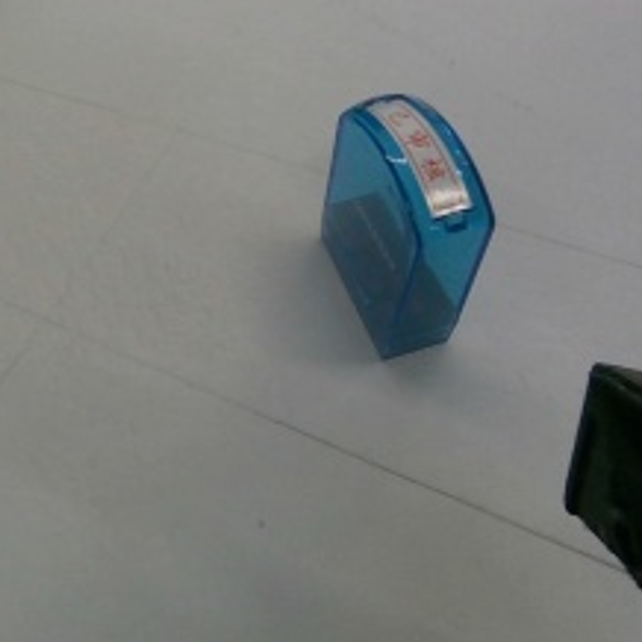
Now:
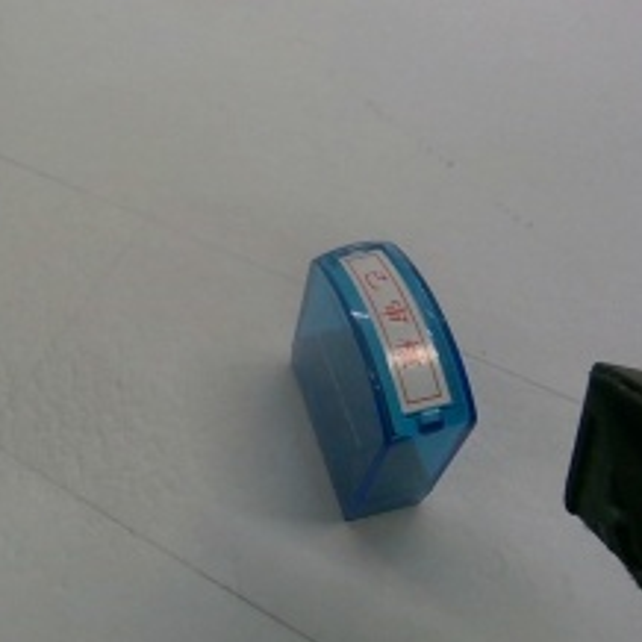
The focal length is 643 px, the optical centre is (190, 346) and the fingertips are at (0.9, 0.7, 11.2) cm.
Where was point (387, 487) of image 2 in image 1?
[417, 322]
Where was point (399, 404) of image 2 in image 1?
[427, 210]
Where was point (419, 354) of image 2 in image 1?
[442, 170]
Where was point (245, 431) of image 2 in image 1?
[284, 296]
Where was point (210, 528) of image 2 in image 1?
[261, 376]
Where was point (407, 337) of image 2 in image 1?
[430, 157]
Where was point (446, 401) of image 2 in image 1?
[468, 207]
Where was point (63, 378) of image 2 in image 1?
[114, 266]
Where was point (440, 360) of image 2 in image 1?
[460, 175]
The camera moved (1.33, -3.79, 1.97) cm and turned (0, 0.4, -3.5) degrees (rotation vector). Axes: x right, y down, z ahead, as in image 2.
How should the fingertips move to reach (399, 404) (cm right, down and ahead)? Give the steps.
Same point in image 1: (427, 210)
Lens distortion: small
Without the rotation = (427, 210) rotated by (0, -0.4, 3.5) degrees = (430, 225)
Parallax in y = 225 − 404 = -179 px
Pixels from centre = 225 − 346 = -121 px
Depth = (focal length × move down − pixels from centre × move ahead) / parallax = (643 × (-3.79) − (-121) × 1.97) / (-179) = (-2436.97 − (-238.37)) / (-179) = -2198.6 / (-179) = 12.3 cm
Right of the camera = (x − centre x) × depth / focal length = (399 − 190) × 12.3 / 643 = 4.0 cm
Down from the camera = (y − centre y) × depth / focal length = (404 − 346) × 12.3 / 643 = 1.1 cm
Offset = (right, down, depth) − fingertips = (4.0, 1.1, 12.3) − (0.9, 0.7, 11.2) = (3.1, 0.4, 1.1) cm
Between the fingers? maybe
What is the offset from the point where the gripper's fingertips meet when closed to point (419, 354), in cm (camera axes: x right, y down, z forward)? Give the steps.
Same point in image 1: (442, 170)
Lens distortion: small
Without the rotation = (442, 170) rotated by (0, -0.4, 3.5) degrees = (447, 186)
Parallax in y = 186 − 354 = -168 px
Pixels from centre = 186 − 346 = -160 px
Depth = (focal length × move down − pixels from centre × move ahead) / parallax = (643 × (-3.79) − (-160) × 1.97) / (-168) = (-2436.97 − (-315.2)) / (-168) = -2121.77 / (-168) = 12.6 cm
Right of the camera = (x − centre x) × depth / focal length = (419 − 190) × 12.6 / 643 = 4.5 cm
Down from the camera = (y − centre y) × depth / focal length = (354 − 346) × 12.6 / 643 = 0.2 cm
Offset = (right, down, depth) − fingertips = (4.5, 0.2, 12.6) − (0.9, 0.7, 11.2) = (3.6, -0.5, 1.4) cm
Between the fingers? maybe
